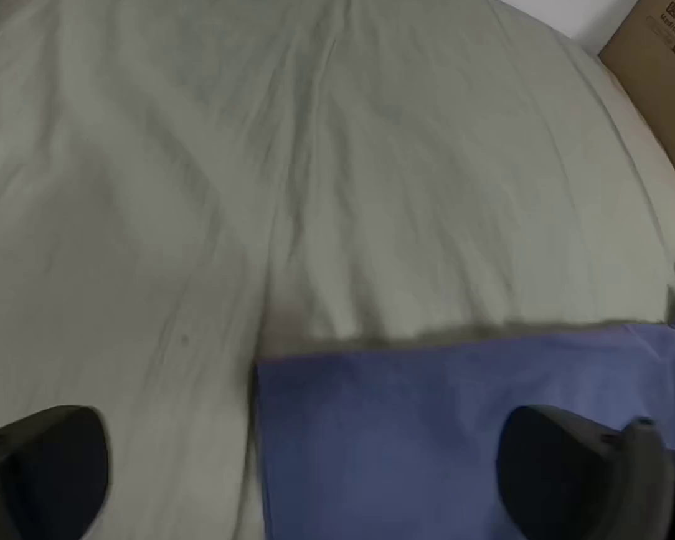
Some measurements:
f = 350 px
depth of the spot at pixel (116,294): 15 cm
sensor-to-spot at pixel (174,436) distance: 14 cm
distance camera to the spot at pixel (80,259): 15 cm
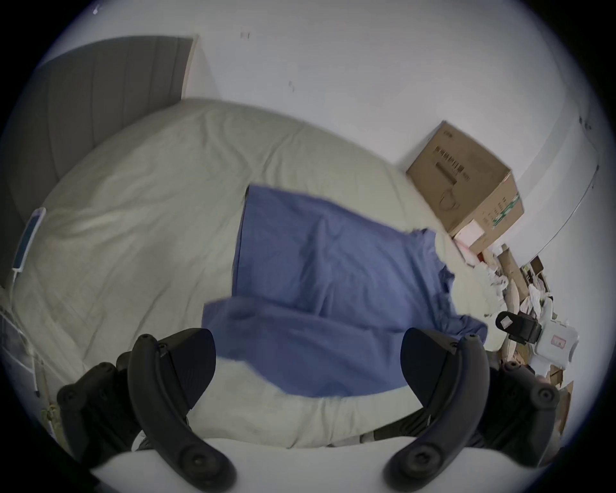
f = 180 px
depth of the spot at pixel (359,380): 20 cm
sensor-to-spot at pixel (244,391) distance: 15 cm
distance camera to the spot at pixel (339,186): 50 cm
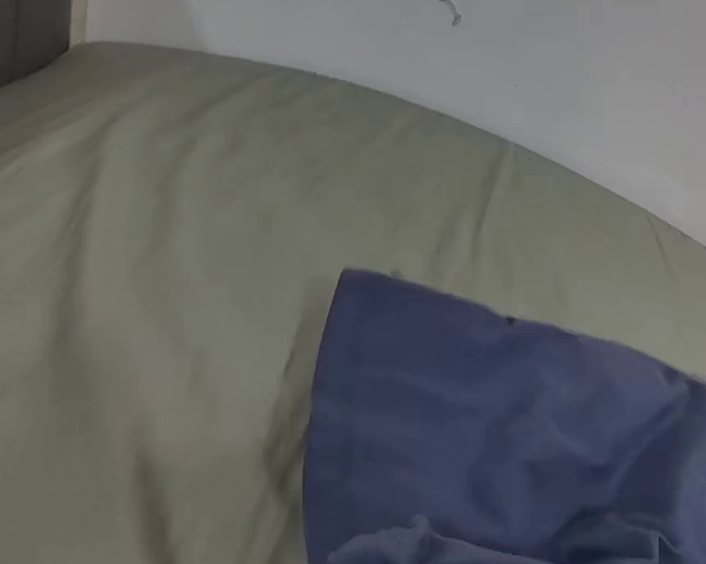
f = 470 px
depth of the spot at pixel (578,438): 19 cm
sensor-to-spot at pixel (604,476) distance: 18 cm
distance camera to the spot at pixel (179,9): 67 cm
